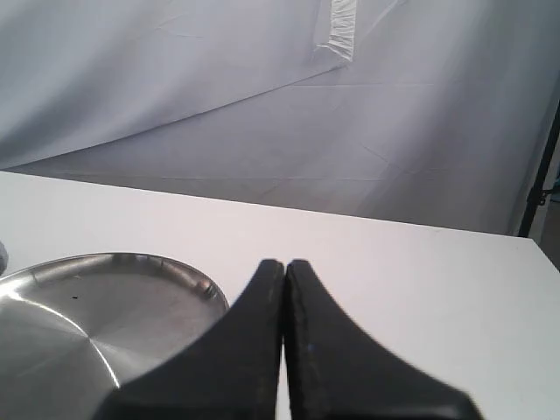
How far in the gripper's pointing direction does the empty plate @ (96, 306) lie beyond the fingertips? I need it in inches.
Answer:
11 in
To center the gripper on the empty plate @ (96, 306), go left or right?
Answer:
left
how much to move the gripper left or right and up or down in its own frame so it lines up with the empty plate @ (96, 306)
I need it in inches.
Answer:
left: 7 in and down: 8 in
